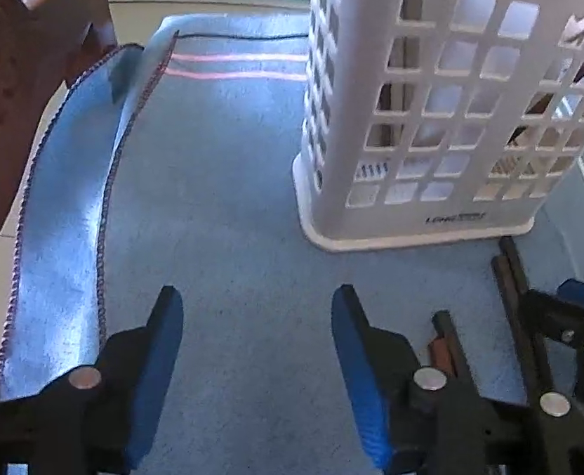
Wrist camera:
The camera is separated from point (453, 21) by 0.109 m.
The camera is separated from point (479, 139) by 0.154 m.
The camera is separated from point (405, 62) by 0.122 m.
The camera is separated from point (467, 12) by 0.106 m.
The camera is separated from point (142, 257) by 0.176 m.
The camera is separated from point (328, 398) by 0.163 m.
Point (382, 273) sits 0.199 m from the camera.
